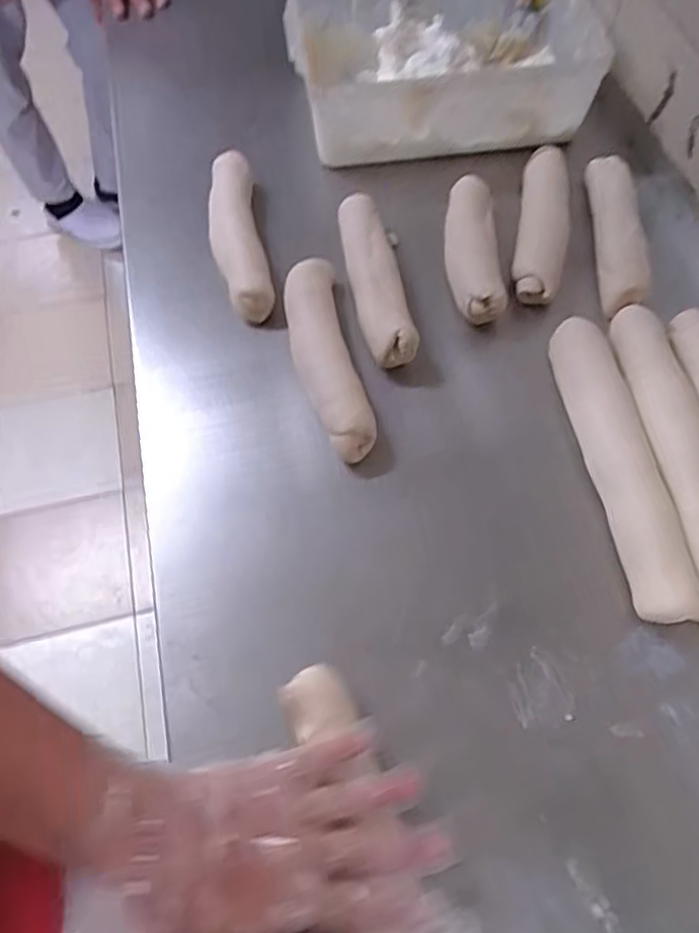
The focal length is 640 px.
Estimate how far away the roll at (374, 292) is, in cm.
63.3
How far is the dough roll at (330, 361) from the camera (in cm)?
59.2
